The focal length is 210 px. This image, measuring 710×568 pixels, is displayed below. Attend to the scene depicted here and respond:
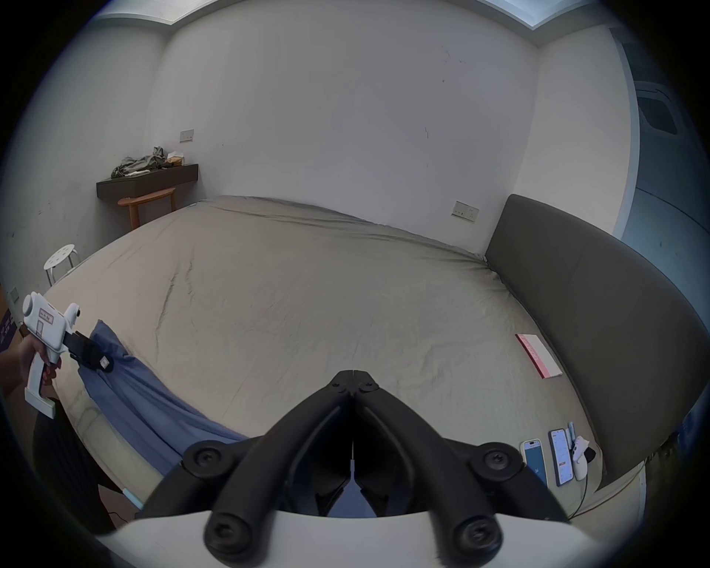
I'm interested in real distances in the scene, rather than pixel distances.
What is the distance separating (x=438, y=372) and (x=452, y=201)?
3.730 feet

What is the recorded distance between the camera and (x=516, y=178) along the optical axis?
3.344ft

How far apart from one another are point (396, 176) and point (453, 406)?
1.218m

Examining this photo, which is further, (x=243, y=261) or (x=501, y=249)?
(x=501, y=249)

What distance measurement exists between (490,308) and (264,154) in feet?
5.132

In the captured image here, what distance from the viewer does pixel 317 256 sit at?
76.7 centimetres

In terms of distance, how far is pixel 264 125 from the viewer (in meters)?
1.041

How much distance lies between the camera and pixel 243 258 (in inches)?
25.53

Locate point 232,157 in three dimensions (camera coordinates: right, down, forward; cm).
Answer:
(-87.6, -90.9, 115.8)

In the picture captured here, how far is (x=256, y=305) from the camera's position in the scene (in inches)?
19.24

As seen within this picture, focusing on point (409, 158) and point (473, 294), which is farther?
point (409, 158)

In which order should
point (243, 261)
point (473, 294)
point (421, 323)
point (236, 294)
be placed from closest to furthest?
point (236, 294) → point (421, 323) → point (243, 261) → point (473, 294)

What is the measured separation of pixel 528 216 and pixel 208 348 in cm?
143.6

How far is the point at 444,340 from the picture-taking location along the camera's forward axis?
0.531 m

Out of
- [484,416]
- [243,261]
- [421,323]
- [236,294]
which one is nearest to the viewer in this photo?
[484,416]

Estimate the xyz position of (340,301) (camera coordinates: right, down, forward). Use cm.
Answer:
(-4.2, 4.7, 58.0)

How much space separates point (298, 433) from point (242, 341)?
405 mm

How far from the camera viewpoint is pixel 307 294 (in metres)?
0.572

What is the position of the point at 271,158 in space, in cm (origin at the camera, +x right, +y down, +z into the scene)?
(-55.7, -83.6, 116.3)

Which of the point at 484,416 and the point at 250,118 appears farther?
the point at 250,118

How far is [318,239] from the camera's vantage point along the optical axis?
0.902 meters

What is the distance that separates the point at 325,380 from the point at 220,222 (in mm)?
922

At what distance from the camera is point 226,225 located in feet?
2.788
